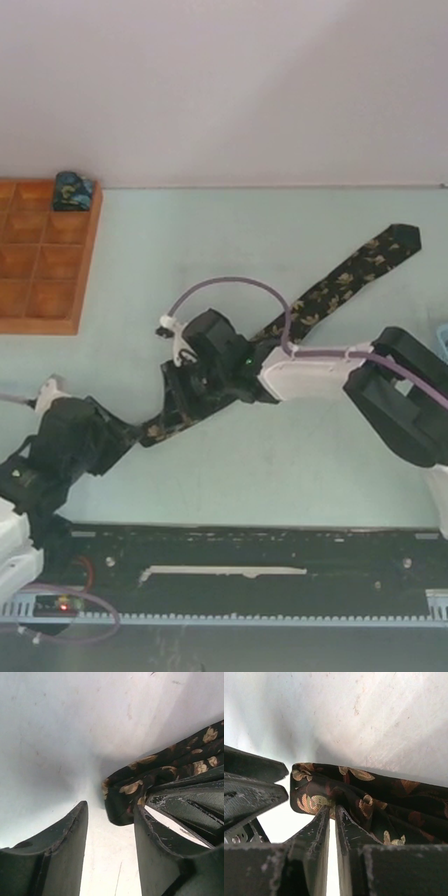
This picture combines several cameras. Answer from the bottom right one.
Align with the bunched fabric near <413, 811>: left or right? That's right.
